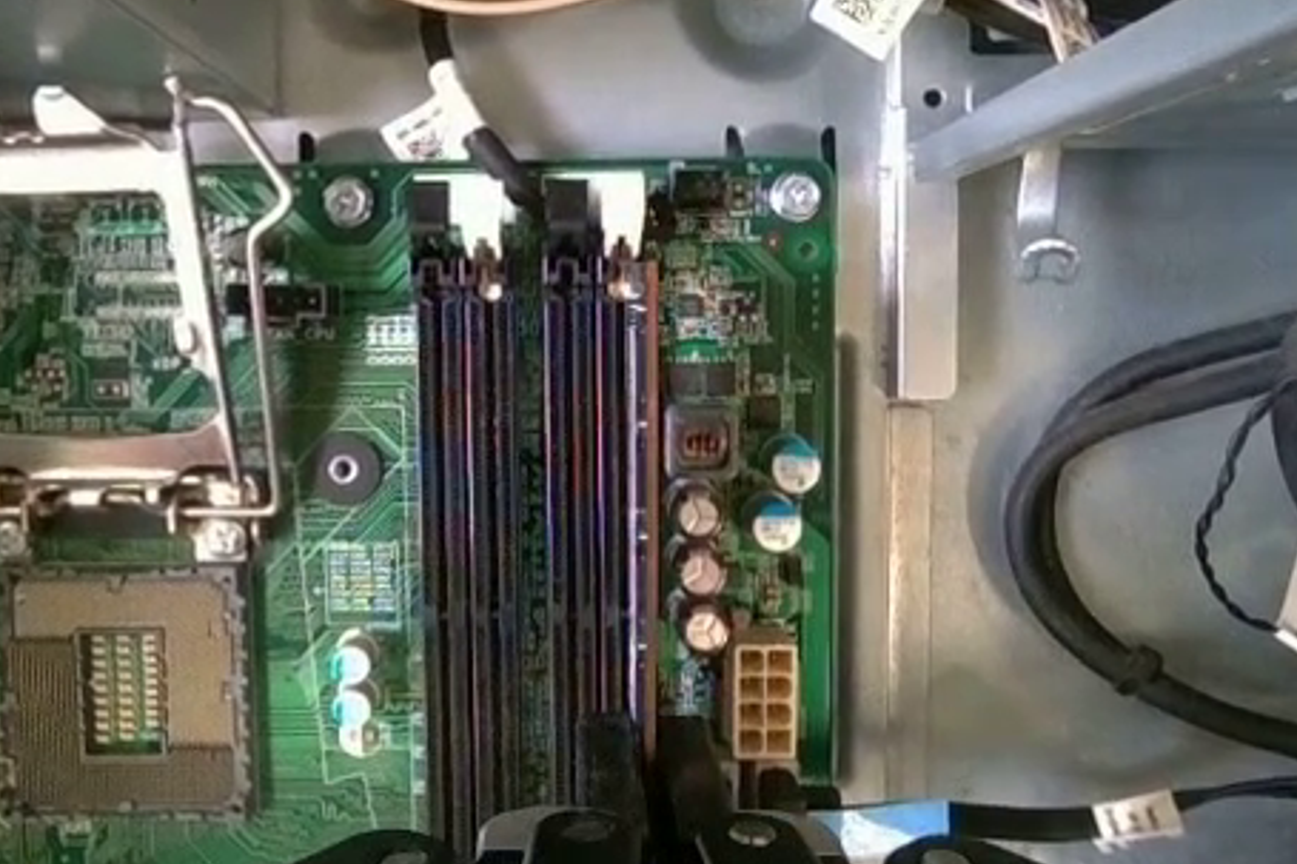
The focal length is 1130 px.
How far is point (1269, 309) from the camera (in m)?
0.194
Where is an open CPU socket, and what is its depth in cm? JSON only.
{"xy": [123, 688], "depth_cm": 18.6}
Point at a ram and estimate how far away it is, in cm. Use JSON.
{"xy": [645, 531], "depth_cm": 17.4}
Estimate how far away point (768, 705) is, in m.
0.178
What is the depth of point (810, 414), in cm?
18.4
